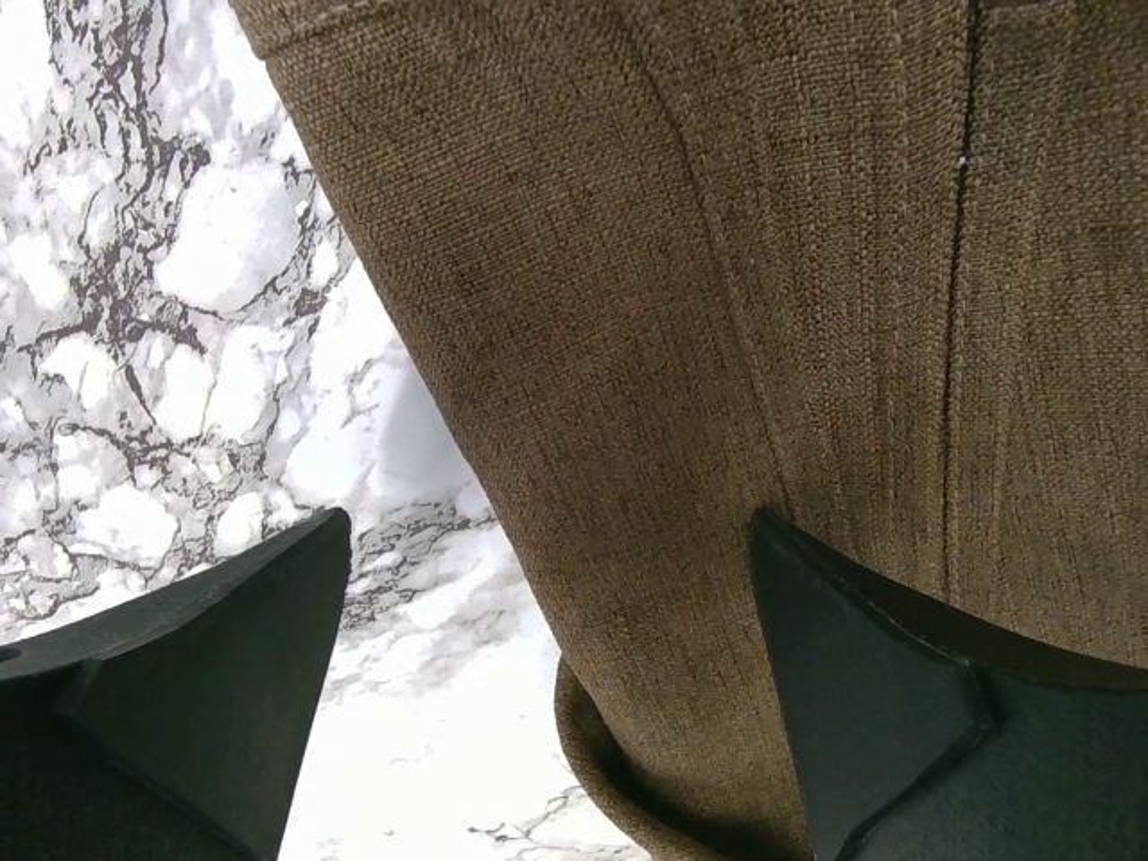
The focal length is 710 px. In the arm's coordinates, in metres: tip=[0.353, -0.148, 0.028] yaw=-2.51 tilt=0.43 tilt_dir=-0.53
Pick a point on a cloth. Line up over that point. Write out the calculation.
Cloth: pixel (711, 260)
Going straight down, the gripper lands at: (548, 528)
Error right in the picture ~ 0.029 m
Error up in the picture ~ 0.058 m
Picture right, in the arm's axes = (cos(yaw), sin(yaw)) = (cos(-2.51), sin(-2.51)) = (-0.807, -0.590)
Picture up, in the arm's axes = (-sin(yaw), cos(yaw)) = (0.590, -0.807)
Move = error right * picture right + error up * picture up = 0.029 * (-0.807, -0.590) + 0.058 * (0.590, -0.807) = (0.011, -0.064) m
Goal = tip + move = (0.353, -0.148) + (0.011, -0.064) = (0.364, -0.212) m
Length of the move = sqrt(0.011**2 + (-0.064)**2) = 0.065 m
Lined up before moving (within 0.02 m)? 0.065 >= 0.02, so no
